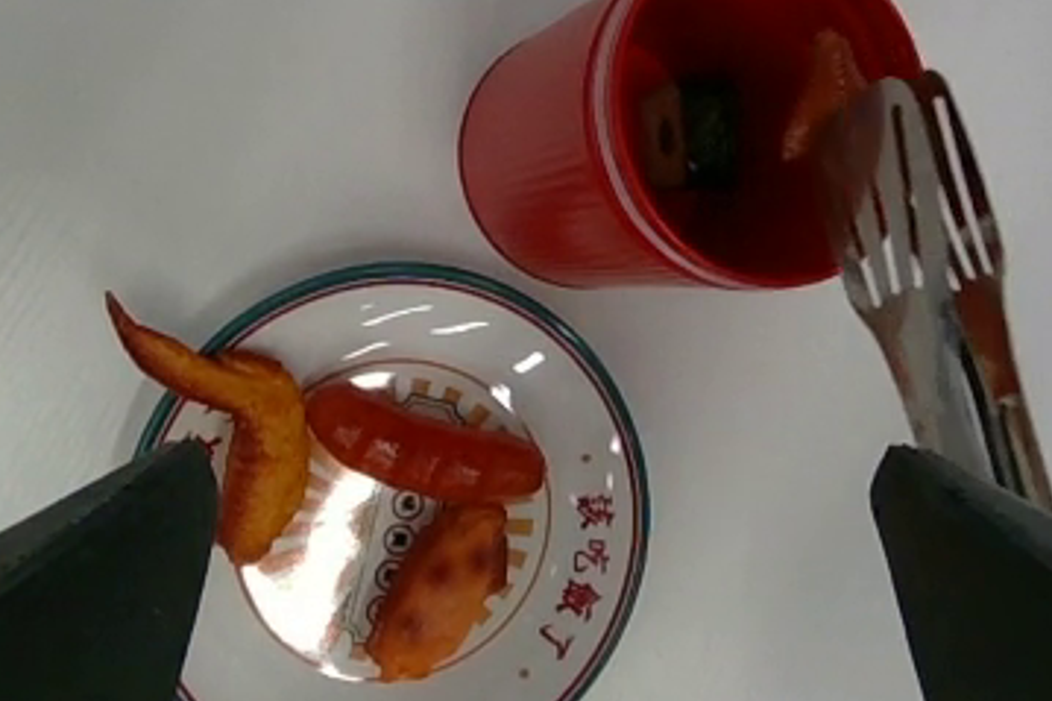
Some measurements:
<question>In this photo, would you say the plate at [279, 687] is down or up from the red sausage?</question>
<answer>down</answer>
<question>From what you can see, is the red sausage too wide to fit between fingers opened to 5cm? Reply YES or NO.</question>
<answer>NO</answer>
<question>Which horizontal direction does the plate at [279, 687] take toward the red sausage in this image, right or left?</question>
<answer>right</answer>
